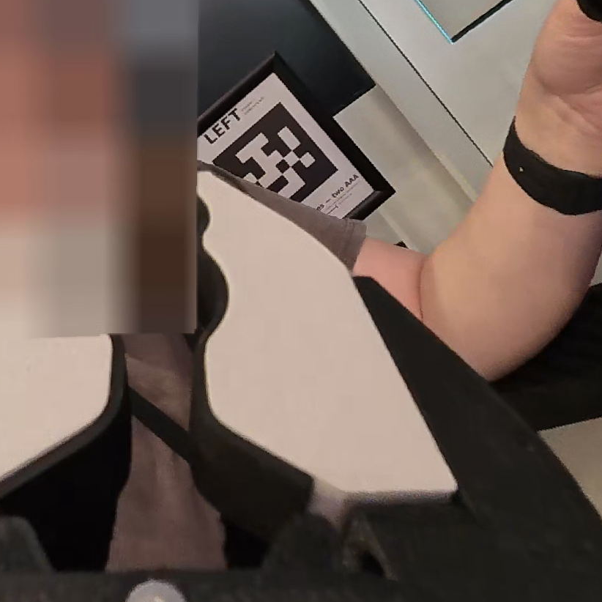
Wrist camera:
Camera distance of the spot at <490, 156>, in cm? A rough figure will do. The spot at <490, 156> sits about 295 centimetres away.
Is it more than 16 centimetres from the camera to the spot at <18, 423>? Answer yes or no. no
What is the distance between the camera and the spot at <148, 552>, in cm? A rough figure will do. 37 centimetres from the camera.
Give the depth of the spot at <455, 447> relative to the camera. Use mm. 78 millimetres, roughly.
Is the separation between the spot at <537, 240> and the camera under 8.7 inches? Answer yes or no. no
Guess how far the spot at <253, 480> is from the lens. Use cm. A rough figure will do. Around 7 centimetres.
